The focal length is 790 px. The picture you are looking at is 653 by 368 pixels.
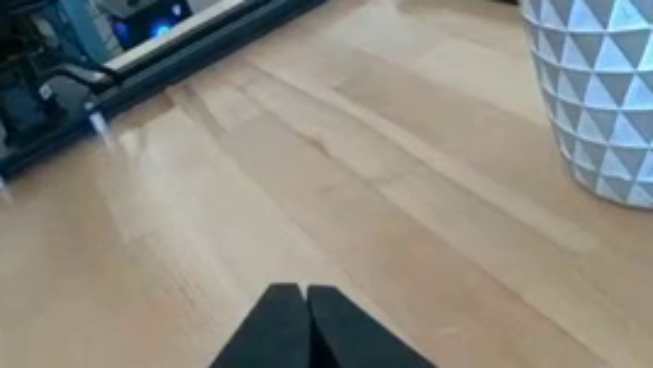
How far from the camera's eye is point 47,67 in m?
0.726

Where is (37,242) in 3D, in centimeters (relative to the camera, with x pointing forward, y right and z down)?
(56.5, -21.4, 4.3)

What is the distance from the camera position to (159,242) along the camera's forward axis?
0.498 meters

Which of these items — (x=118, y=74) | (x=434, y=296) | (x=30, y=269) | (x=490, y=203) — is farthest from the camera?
(x=118, y=74)

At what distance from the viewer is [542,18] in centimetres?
34.3

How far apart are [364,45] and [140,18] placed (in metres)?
2.324

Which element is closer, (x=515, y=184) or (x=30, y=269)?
(x=515, y=184)

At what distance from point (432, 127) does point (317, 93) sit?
13.1cm

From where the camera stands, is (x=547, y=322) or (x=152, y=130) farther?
(x=152, y=130)

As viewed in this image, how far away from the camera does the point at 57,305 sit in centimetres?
47.6

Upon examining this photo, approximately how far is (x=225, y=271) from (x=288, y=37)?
0.346 m

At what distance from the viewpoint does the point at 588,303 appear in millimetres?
331

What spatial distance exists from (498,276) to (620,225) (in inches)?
2.25

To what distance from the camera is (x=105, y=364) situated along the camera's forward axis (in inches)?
16.01

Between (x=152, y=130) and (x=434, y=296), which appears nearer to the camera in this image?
(x=434, y=296)

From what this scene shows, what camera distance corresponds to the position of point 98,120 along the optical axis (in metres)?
0.723

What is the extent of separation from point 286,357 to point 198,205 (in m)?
0.449

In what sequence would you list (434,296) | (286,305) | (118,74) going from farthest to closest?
(118,74) > (434,296) > (286,305)

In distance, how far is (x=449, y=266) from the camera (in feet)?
1.244

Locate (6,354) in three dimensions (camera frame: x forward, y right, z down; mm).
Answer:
(451, -190, 101)

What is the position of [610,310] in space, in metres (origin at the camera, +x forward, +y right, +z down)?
(0.323, 0.110, 0.050)

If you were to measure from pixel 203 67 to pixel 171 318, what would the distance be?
1.255 ft

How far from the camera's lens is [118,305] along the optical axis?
0.451 metres
